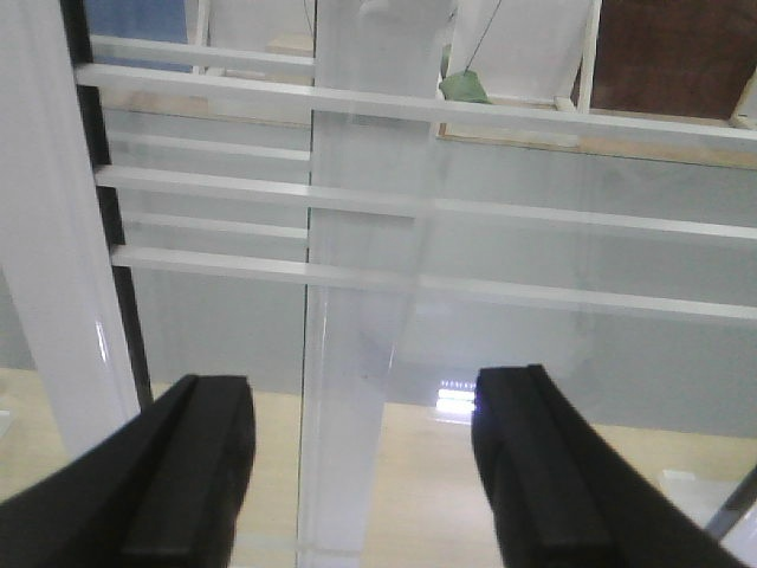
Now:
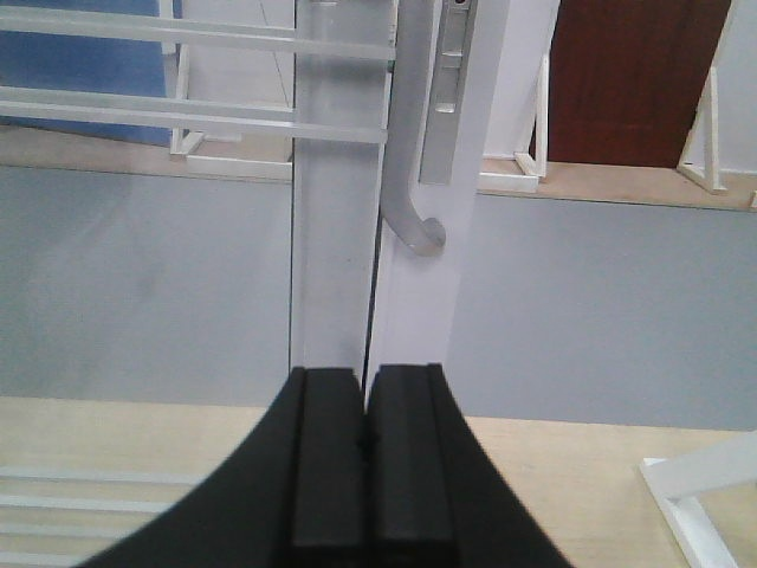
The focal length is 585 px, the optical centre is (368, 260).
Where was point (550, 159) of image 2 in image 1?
[593, 107]
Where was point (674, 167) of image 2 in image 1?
[727, 119]
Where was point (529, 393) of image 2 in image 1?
hidden
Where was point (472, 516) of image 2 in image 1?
on the gripper
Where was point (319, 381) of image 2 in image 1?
on the gripper
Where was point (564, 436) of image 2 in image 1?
hidden
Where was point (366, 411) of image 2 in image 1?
on the gripper
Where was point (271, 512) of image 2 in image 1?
on the gripper
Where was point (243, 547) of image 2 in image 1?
on the gripper
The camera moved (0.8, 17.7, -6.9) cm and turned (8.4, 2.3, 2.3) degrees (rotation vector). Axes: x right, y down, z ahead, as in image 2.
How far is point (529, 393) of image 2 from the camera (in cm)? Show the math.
Match in image 1: hidden, so can't triangulate
Depth: about 152.2 cm
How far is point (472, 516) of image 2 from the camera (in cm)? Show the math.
Match in image 1: it moves with the camera, so can't triangulate
Depth: about 7.4 cm
